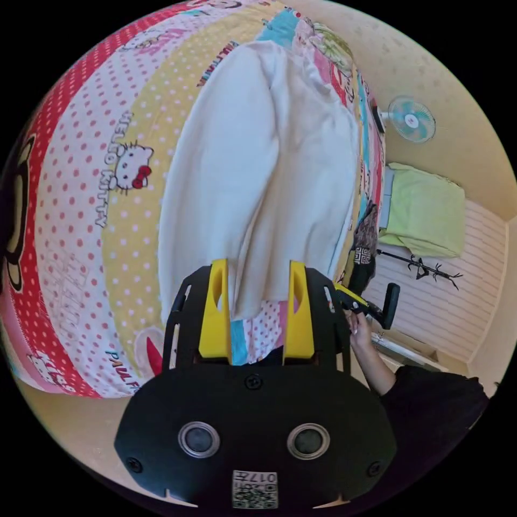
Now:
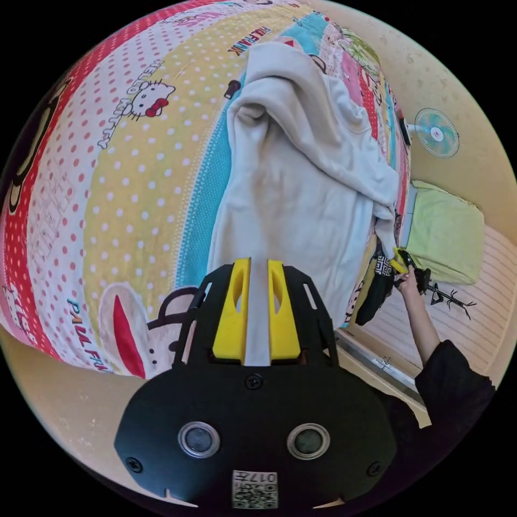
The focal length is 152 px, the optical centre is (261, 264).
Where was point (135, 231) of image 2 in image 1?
[153, 290]
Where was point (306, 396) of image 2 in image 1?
on the gripper
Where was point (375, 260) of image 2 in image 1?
[353, 251]
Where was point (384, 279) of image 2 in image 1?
[364, 267]
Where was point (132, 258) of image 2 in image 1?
[154, 308]
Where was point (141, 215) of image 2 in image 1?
[155, 277]
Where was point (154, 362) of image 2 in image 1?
hidden
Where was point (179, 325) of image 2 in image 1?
hidden
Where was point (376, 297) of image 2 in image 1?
[357, 283]
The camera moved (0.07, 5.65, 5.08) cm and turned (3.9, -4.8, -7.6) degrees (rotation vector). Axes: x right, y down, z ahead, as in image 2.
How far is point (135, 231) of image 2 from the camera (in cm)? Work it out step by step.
Match in image 1: (153, 290)
Lens distortion: too large to triangulate
Depth ≈ 11.4 cm
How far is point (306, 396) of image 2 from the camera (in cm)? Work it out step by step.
Match in image 1: it moves with the camera, so can't triangulate
Depth ≈ 4.1 cm
